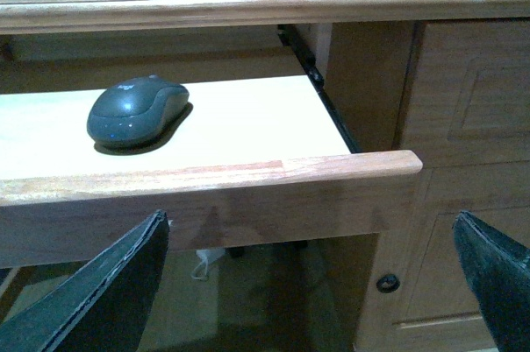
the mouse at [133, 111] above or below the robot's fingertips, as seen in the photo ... Above.
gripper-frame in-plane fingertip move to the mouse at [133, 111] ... 0.109 m to the left, 0.030 m down.
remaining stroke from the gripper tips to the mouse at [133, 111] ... 0.144 m.
